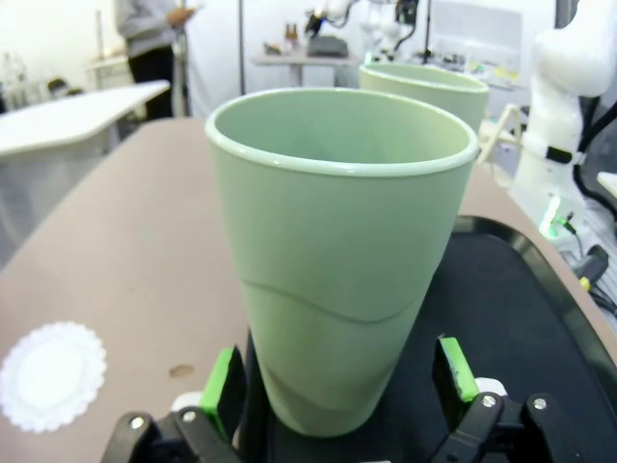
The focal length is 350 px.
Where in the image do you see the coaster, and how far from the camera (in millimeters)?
[54,375], 186 millimeters

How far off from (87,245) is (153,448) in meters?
0.305

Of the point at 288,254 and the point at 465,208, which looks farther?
the point at 465,208

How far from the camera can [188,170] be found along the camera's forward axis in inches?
18.08

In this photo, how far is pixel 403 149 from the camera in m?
0.136

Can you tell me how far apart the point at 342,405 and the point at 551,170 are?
0.593 m

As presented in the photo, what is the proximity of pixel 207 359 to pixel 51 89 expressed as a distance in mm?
4227

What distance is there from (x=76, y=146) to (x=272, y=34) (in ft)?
5.625

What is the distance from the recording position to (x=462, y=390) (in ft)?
0.323

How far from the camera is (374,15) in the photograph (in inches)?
81.15

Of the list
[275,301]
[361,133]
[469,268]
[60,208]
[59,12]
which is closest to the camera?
[275,301]

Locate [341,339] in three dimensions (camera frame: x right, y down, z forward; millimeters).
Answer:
(10, 32, 107)

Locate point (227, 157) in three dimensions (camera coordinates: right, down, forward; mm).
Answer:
(-20, -19, 82)

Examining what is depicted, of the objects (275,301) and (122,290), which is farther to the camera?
(122,290)

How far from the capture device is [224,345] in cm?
22.4

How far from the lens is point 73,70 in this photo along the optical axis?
2.893 m

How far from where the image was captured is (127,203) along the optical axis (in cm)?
38.5

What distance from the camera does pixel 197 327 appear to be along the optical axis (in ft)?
0.776
